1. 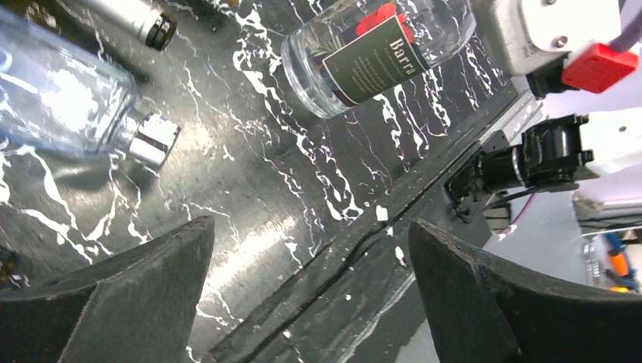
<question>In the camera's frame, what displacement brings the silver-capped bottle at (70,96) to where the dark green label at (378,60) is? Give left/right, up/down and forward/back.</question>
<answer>186 millimeters to the right; 55 millimeters up; 95 millimeters forward</answer>
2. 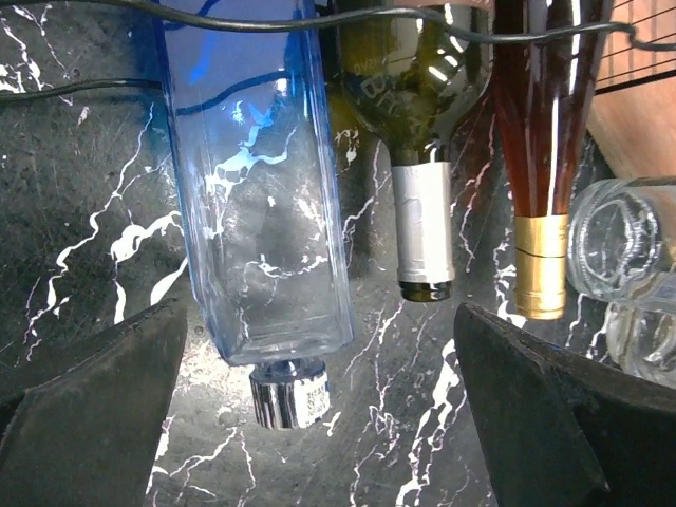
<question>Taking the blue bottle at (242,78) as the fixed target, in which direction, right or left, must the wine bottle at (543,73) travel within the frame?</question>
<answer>Left</answer>
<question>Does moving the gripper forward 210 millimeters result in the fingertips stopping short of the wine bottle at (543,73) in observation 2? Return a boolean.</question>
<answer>False</answer>
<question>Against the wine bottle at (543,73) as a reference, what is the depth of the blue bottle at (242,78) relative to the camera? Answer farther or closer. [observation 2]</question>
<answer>Closer</answer>
